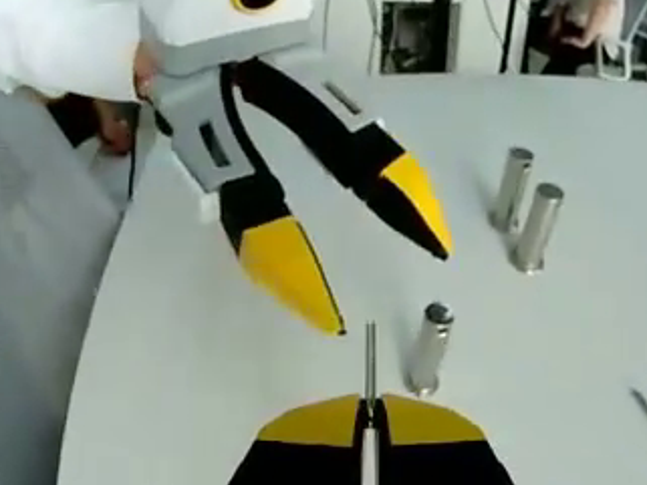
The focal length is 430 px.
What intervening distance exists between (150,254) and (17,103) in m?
0.163

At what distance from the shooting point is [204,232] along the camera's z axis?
32.4 cm

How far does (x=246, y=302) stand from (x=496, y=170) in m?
0.260

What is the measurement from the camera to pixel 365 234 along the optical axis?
0.316m

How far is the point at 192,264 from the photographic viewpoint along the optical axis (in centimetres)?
29.8

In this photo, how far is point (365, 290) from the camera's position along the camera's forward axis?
273 mm

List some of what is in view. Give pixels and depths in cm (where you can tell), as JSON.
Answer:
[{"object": "thin cotter pin", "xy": [369, 361]}, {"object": "short upright metal pin", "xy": [428, 347], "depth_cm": 18.7}]

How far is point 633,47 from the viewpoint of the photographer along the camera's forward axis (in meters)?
2.337

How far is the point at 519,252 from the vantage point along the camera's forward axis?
0.277m

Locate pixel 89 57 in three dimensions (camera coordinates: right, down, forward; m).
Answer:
(-0.135, -0.102, 0.201)

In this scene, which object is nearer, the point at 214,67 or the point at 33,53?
the point at 214,67

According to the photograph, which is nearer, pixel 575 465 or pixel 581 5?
pixel 575 465

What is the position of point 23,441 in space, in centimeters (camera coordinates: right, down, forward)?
(-18.5, 12.6, 19.4)

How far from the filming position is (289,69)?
0.192 meters

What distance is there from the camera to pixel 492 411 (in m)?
0.202

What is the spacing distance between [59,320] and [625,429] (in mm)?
368

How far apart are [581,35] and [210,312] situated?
2166 mm

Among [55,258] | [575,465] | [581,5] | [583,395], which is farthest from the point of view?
[581,5]
